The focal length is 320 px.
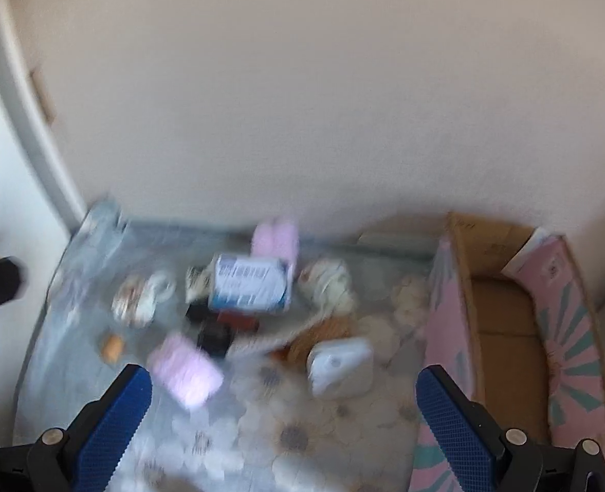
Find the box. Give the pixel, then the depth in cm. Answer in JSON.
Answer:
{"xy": [508, 344], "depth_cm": 29.3}

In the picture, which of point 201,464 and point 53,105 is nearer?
point 201,464

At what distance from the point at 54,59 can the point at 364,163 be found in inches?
15.87

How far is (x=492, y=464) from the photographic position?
0.166 feet

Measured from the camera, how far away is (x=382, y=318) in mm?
329

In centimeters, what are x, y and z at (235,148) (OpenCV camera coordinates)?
(-7.5, -11.2, 34.3)

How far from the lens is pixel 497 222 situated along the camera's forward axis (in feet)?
0.994

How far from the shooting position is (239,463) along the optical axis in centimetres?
22.2

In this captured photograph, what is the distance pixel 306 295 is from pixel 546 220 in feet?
1.023

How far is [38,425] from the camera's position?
0.221 meters

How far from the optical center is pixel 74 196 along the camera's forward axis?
1.310 feet

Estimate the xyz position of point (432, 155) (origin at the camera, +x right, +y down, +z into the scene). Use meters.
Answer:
(0.141, -0.100, 0.312)

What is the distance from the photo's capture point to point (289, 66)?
26.6cm

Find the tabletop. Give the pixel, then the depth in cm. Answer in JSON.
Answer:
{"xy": [333, 447], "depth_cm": 23.4}

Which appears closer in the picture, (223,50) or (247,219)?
(223,50)

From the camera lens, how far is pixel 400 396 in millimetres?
266

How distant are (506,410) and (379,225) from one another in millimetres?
266

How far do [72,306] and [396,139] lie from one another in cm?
45.4

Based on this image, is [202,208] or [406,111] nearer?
[406,111]
